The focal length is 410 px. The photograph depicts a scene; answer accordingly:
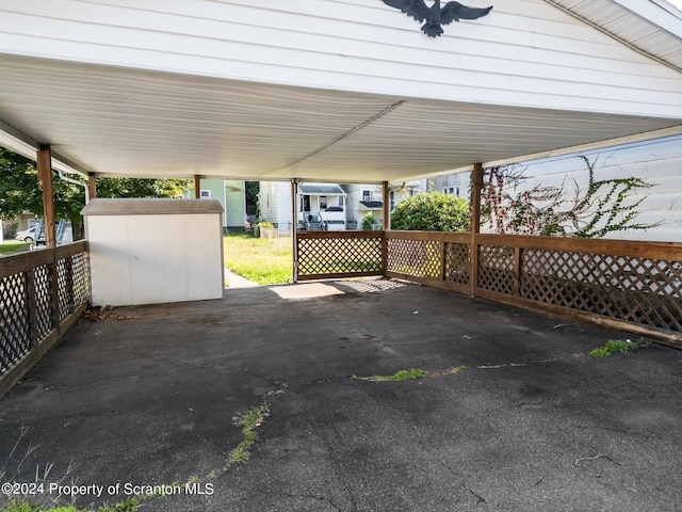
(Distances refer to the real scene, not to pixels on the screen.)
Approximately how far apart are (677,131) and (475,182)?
296 cm

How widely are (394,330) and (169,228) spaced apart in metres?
4.03

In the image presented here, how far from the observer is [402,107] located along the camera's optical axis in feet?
11.9

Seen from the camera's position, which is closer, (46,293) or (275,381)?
(275,381)

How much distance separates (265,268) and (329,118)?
7137 mm

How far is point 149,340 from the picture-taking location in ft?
15.2

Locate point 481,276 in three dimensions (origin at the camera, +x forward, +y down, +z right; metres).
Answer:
(7.23, 0.37, 2.47)

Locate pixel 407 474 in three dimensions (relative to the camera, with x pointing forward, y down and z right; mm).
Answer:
(2129, 1129, 345)

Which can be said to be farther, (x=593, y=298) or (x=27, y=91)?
(x=593, y=298)

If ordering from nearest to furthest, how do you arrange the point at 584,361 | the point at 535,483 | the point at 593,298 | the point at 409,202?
the point at 535,483, the point at 584,361, the point at 593,298, the point at 409,202

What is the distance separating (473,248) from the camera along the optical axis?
7.25m

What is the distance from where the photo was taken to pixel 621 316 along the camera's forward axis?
192 inches

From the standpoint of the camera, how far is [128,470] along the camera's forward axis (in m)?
2.16

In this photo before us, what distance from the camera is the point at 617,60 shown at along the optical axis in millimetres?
3926

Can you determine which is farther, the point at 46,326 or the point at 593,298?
the point at 593,298

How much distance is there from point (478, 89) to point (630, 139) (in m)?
2.87

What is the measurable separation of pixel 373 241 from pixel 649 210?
18.6ft

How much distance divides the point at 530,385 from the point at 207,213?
5434 millimetres

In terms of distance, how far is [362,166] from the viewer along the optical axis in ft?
24.7

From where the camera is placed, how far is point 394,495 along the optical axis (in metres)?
1.96

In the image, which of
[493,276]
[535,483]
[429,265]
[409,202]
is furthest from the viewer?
[409,202]

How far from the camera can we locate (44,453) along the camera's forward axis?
232cm

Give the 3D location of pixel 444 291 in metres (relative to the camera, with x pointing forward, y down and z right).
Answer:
(7.84, 0.68, 1.98)
